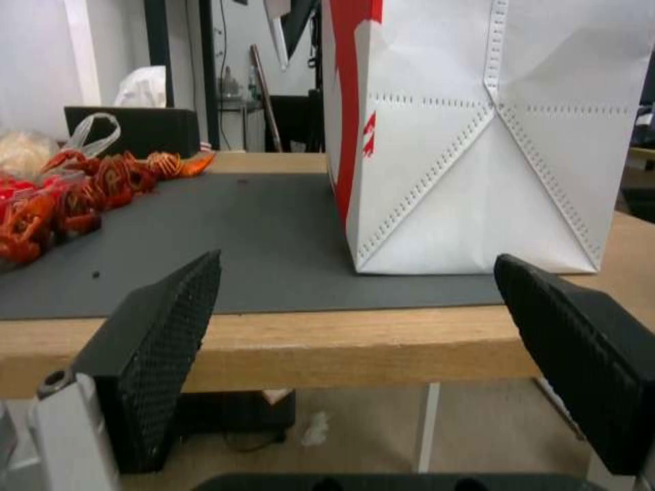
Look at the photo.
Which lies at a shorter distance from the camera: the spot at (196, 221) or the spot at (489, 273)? The spot at (489, 273).
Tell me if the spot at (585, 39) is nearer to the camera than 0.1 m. No.
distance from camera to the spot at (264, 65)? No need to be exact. 2.73 m.
